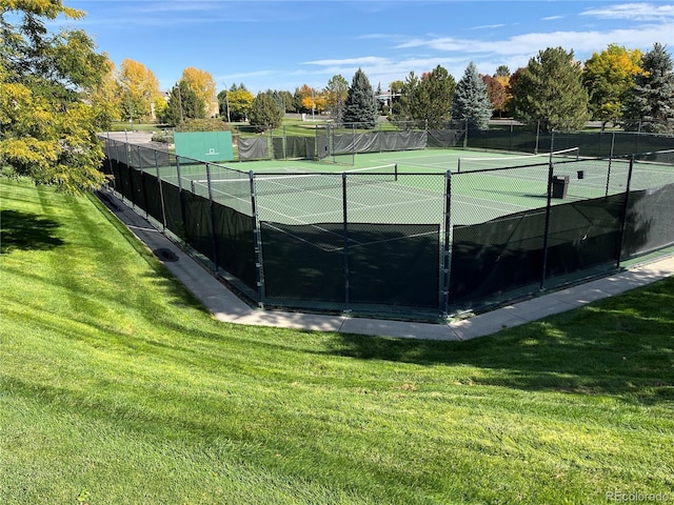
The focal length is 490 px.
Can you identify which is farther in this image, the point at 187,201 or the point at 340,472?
the point at 187,201

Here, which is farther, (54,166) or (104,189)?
(104,189)

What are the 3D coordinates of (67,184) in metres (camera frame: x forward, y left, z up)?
(10.26, 5.60, 1.41)

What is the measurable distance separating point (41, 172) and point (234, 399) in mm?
7461

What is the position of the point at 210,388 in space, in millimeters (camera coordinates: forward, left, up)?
(5289, 1362, -1464)

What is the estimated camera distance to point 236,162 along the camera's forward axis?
41.3m

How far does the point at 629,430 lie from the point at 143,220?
17.4 metres

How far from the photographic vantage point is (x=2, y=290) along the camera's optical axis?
8.52 meters

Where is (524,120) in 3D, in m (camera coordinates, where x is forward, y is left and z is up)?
(51.72, -19.73, 13.87)

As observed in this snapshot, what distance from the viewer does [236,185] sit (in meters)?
27.0

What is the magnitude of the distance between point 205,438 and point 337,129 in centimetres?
5307

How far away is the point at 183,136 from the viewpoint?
39344 mm

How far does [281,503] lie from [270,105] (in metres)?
68.7

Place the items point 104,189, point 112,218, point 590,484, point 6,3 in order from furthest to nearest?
1. point 104,189
2. point 112,218
3. point 6,3
4. point 590,484

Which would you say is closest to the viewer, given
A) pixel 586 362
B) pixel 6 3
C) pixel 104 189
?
pixel 586 362

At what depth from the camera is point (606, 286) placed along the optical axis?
1037cm

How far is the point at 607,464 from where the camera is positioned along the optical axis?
371 cm

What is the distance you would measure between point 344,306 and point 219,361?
323 centimetres

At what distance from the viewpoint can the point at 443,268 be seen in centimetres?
884

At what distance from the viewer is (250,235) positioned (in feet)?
33.0

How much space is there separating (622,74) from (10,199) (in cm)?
7564

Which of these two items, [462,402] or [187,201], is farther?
[187,201]

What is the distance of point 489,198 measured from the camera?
2170 cm
